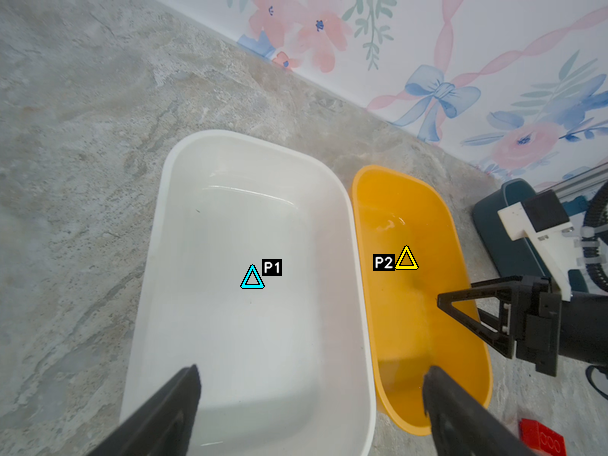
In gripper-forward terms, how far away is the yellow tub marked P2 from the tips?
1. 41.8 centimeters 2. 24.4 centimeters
2
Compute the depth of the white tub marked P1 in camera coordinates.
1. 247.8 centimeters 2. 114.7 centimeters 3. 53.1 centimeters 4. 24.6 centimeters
4
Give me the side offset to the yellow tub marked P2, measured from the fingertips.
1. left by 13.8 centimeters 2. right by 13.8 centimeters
2
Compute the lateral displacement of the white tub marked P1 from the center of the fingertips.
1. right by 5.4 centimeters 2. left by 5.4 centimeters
2
